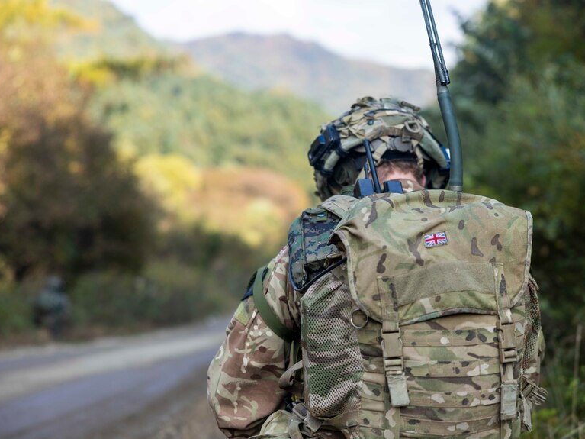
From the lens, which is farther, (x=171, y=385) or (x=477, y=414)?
(x=171, y=385)

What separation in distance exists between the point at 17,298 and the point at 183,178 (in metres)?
41.0

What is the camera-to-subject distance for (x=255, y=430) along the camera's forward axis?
2.60 m

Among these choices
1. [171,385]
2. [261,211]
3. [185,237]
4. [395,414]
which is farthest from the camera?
[261,211]

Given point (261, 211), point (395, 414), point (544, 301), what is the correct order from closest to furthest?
point (395, 414), point (544, 301), point (261, 211)

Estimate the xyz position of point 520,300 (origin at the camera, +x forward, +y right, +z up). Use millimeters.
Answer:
(2160, 605, -214)

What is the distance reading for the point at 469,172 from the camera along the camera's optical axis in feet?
37.4

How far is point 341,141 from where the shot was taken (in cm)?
285

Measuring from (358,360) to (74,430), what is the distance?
5327 mm

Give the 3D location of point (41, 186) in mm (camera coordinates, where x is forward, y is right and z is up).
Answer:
(19083, -5859, 766)

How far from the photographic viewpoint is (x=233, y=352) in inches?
99.8

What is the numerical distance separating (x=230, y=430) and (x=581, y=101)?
564cm

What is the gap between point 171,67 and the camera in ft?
98.5

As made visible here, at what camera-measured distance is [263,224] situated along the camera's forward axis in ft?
196

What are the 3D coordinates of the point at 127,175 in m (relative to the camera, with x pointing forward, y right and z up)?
(23.33, -4.70, 1.26)

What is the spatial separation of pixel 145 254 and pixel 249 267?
21377mm

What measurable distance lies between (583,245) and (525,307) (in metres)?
5.60

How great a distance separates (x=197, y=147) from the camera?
77.9m

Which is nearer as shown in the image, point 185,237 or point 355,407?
point 355,407

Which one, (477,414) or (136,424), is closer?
(477,414)

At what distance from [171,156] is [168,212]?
33.2 metres

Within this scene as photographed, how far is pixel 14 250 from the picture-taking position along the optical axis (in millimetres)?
19729

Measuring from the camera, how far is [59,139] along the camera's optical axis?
19.8m
